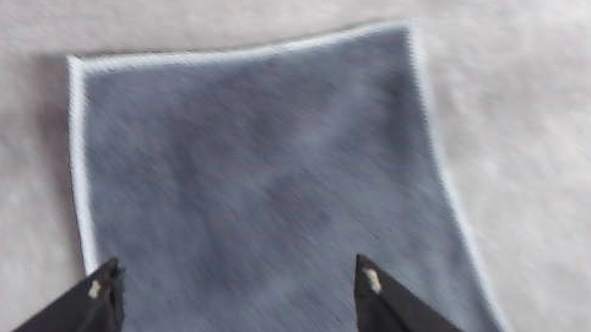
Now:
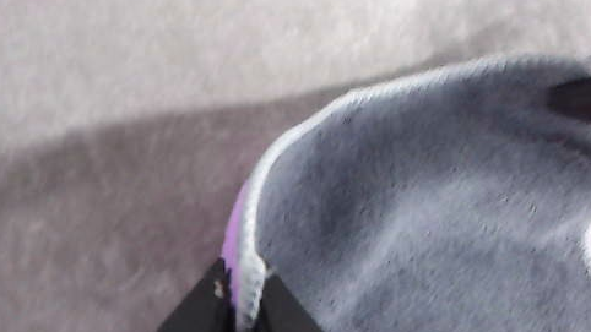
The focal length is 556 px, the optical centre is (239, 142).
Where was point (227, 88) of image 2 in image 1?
[207, 42]
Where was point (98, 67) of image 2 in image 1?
[133, 16]
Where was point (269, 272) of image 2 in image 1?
on the gripper
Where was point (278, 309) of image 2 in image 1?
on the gripper
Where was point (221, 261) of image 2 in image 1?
on the gripper
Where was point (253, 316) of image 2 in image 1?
on the gripper
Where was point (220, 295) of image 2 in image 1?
on the gripper
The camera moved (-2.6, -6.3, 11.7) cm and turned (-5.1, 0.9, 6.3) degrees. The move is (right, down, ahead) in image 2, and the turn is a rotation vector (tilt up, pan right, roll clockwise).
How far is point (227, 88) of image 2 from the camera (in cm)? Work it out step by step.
Match in image 1: (207, 42)
Lens distortion: small
Without the rotation = (207, 42) rotated by (5.1, -0.9, -6.3) degrees = (184, -5)
Shift in y = -5 - 88 = -93 px
Pixels from centre = -5 - 142 = -147 px
Depth = (focal length * move down - pixels from centre * move ahead) / shift = (556 * (-6.3) - (-147) * 11.7) / (-93) = (-3502.8 - (-1719.9)) / (-93) = -1782.9 / (-93) = 19.2 cm
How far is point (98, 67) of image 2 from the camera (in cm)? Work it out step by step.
Match in image 1: (133, 16)
Lens distortion: small
Without the rotation = (133, 16) rotated by (5.1, -0.9, -6.3) degrees = (105, -24)
Shift in y = -24 - 67 = -91 px
Pixels from centre = -24 - 142 = -166 px
Depth = (focal length * move down - pixels from centre * move ahead) / shift = (556 * (-6.3) - (-166) * 11.7) / (-91) = (-3502.8 - (-1942.2)) / (-91) = -1560.6 / (-91) = 17.1 cm
